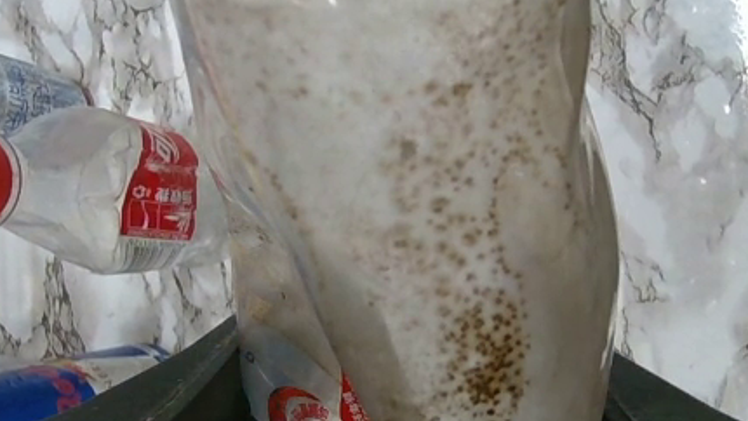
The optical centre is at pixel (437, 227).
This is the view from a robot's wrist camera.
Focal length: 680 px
Prompt: What is the 3D position of the red label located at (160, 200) relative to the camera, given as x, y, z in centimeters with axes x right, y down, z forward?
Response: -10.6, -1.0, 25.9

Prompt: Please state where the bottle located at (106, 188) is relative to the camera as three numbers (x, y, z) in centimeters, using axes x right, y down, z forward.
Response: -11.8, -1.4, 24.1

